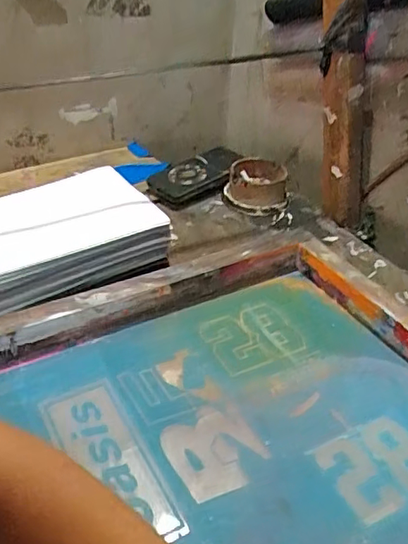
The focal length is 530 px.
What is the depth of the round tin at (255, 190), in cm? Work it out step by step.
Endpoints: (222, 192), (287, 192)
Real size ≈ 9.7 cm
Size in the image = 287 − 222 = 65 px
Distance from the camera = focal length × real size ÷ size in the image = 530 × 9.7 ÷ 65 = 79.1 cm
